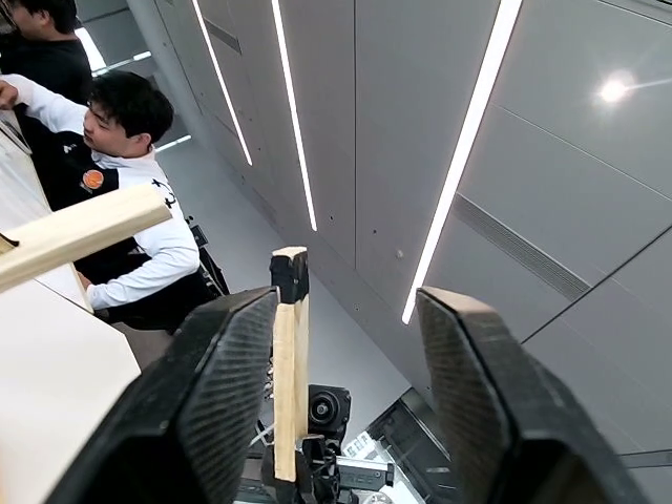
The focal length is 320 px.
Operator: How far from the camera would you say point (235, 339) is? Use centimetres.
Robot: 6.9
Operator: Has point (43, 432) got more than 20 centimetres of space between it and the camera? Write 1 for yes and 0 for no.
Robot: 1
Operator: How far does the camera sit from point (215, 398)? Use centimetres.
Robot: 6.1
